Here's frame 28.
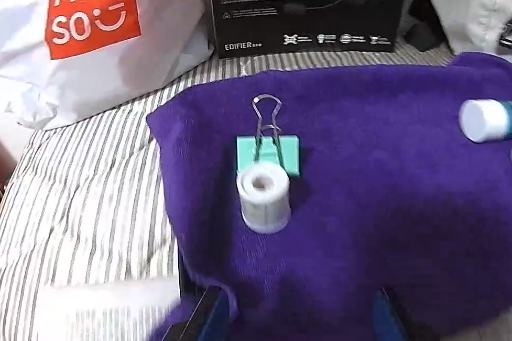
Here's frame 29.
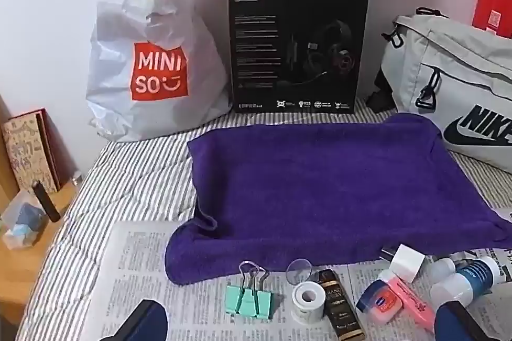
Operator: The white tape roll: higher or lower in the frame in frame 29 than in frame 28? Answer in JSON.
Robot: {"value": "lower"}
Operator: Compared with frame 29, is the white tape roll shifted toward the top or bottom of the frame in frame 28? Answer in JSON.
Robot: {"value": "top"}
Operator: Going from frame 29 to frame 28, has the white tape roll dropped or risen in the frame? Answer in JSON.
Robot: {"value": "risen"}
